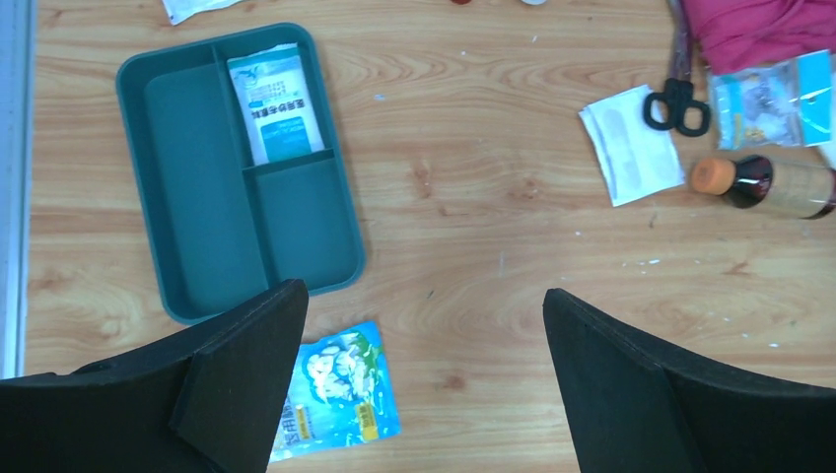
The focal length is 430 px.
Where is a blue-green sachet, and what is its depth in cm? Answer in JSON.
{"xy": [334, 394], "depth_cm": 33.1}
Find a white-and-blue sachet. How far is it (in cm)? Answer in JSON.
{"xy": [273, 103], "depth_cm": 35.3}
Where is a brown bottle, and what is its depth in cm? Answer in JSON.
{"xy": [784, 183], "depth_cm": 32.4}
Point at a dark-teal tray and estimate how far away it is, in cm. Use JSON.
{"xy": [197, 236], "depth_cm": 34.6}
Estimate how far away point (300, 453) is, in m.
0.332
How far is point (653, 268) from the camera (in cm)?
36.1
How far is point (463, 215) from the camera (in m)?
0.358
